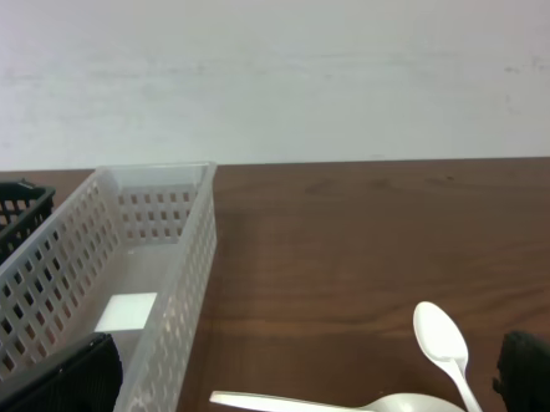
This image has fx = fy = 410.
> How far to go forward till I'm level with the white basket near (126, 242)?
Around 307 mm to go.
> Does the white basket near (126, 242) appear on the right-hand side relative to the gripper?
No.
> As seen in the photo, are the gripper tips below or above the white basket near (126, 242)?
The gripper tips appear below the white basket near (126, 242) in the photo.
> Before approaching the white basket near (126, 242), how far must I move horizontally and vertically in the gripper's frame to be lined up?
Shift 189 mm to the left and 132 mm down.
